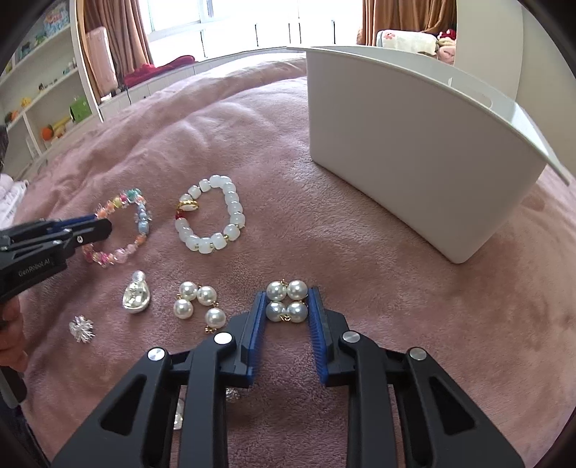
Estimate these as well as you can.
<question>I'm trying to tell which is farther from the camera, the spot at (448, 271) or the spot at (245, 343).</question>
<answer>spot at (448, 271)</answer>
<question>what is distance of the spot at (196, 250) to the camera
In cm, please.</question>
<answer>13.7</answer>
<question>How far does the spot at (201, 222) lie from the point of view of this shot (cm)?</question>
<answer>14.9</answer>
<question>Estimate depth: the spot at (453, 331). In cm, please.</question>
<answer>9.0</answer>
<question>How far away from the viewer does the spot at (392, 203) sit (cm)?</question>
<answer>13.8</answer>
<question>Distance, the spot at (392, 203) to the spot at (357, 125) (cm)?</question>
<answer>5.7</answer>
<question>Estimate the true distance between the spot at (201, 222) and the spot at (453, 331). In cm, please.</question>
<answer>17.7</answer>
